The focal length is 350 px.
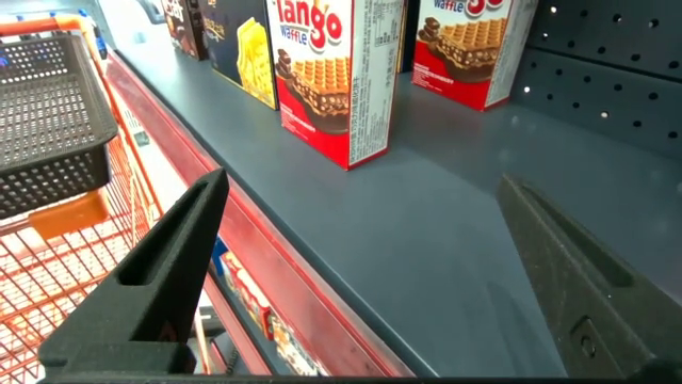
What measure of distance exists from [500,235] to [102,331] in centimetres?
23.2

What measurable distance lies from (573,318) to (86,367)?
10.4 centimetres

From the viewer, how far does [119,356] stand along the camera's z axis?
0.06 m

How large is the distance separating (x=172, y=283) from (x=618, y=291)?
10.0 centimetres

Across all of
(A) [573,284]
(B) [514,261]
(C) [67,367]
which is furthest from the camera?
(B) [514,261]

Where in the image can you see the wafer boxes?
[331,74]

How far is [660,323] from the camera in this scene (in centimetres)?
6.9

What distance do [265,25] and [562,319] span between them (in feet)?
1.16

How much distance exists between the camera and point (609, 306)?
73mm

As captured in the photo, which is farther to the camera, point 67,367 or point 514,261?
point 514,261

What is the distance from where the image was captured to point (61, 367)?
6.2 centimetres

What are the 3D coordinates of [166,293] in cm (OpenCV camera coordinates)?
(-3.9, 2.3, 7.8)

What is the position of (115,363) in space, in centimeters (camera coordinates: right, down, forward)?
(-3.8, 2.9, 6.0)

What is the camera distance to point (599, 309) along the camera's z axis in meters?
0.08

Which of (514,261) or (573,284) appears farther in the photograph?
(514,261)

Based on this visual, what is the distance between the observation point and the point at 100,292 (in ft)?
0.24

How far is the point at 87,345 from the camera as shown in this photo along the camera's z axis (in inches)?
2.45

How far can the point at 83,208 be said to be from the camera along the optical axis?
1.546 feet
